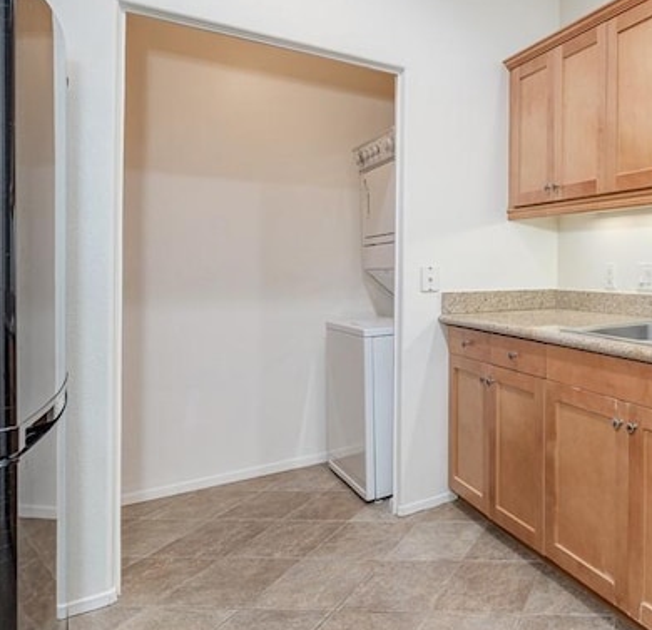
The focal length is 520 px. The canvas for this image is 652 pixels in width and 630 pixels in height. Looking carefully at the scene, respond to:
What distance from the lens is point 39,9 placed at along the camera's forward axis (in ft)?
4.32

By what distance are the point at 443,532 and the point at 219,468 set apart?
52.2 inches

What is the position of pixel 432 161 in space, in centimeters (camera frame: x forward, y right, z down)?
(241, 53, -75)

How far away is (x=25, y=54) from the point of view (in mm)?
1239

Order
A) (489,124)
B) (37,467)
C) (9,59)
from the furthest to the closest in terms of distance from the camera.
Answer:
(489,124) > (37,467) > (9,59)

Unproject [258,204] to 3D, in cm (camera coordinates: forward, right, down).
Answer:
(305, -37, -65)

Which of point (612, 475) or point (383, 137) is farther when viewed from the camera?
point (383, 137)

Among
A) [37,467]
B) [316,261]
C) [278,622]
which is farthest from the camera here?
[316,261]

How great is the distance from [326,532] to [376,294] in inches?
57.9

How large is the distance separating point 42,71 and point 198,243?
1.60 m

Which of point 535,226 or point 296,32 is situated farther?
point 535,226

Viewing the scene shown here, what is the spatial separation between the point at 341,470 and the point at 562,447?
1456 millimetres

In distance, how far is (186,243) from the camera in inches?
115

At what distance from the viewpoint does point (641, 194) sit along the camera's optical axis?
1873 mm

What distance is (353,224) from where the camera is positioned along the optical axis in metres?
3.28

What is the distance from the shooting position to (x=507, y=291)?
264 centimetres

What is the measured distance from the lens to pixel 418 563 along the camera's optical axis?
6.90 ft

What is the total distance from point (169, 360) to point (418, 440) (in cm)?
138

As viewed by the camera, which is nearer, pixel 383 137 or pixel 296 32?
pixel 296 32

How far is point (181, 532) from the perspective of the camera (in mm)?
2519

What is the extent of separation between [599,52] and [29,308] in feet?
7.36

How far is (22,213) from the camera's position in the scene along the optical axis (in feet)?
4.14

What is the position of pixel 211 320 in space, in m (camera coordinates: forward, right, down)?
(3.00, -0.61, 0.02)
